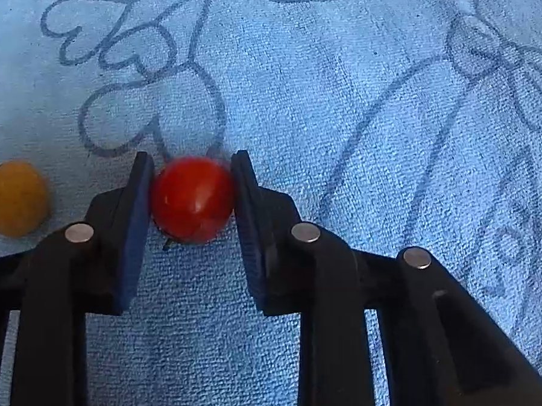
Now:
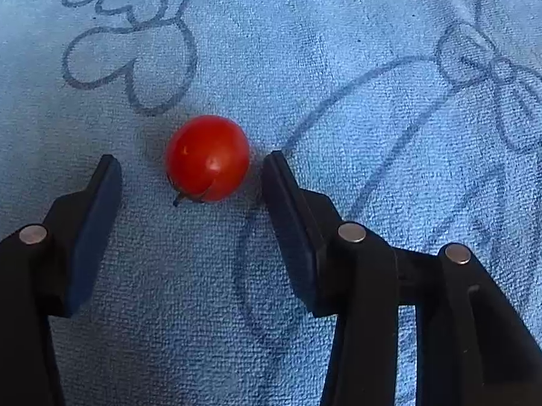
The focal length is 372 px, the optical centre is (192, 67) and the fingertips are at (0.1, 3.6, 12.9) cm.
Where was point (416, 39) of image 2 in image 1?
[427, 40]
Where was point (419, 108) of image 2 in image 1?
[445, 110]
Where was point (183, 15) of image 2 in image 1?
[196, 57]
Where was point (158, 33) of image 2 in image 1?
[175, 82]
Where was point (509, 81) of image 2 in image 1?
[518, 64]
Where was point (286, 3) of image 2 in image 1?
[296, 26]
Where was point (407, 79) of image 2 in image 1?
[428, 83]
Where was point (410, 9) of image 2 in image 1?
[413, 9]
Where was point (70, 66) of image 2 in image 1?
[89, 133]
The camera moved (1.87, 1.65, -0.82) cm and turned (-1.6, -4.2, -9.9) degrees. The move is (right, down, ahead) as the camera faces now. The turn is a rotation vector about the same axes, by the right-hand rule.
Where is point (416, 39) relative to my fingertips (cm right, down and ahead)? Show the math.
In image 1: (427, 40)
Lens distortion: too large to triangulate
Depth ≈ 15.2 cm
Right of the camera ≈ 10.6 cm
Down from the camera ≈ -1.3 cm
Offset = (right, down, depth) - fingertips = (10.6, -1.3, 15.2) - (0.1, 3.6, 12.9) = (10.5, -4.9, 2.3) cm
Between the fingers? no
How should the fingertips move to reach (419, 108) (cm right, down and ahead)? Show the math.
In image 1: (445, 110)
Lens distortion: too large to triangulate
Depth ≈ 12.9 cm
Right of the camera ≈ 9.1 cm
Down from the camera ≈ 1.6 cm
Offset = (right, down, depth) - fingertips = (9.1, 1.6, 12.9) - (0.1, 3.6, 12.9) = (9.0, -2.0, 0.0) cm
Between the fingers? no
